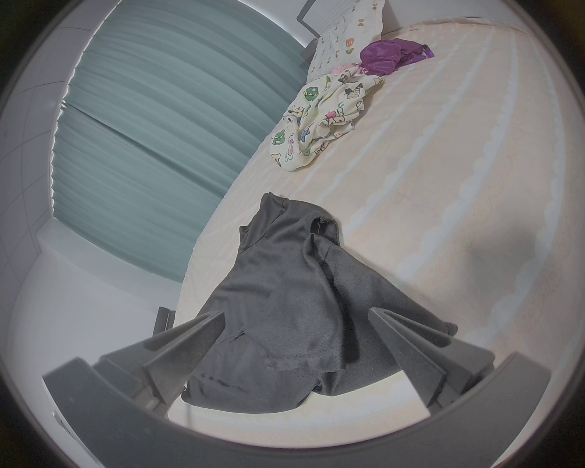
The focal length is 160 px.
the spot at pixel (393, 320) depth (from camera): 6.7 cm.
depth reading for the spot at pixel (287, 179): 36.0 cm.
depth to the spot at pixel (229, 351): 22.7 cm.
